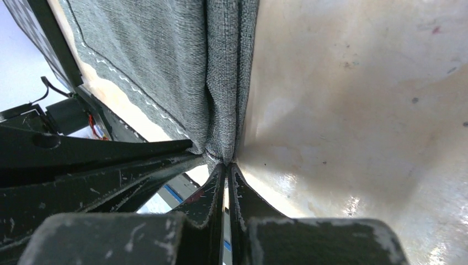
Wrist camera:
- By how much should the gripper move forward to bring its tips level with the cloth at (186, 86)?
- 2 cm
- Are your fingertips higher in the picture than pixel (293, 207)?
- Yes
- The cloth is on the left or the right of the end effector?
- Left
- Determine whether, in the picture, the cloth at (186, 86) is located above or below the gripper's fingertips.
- Above
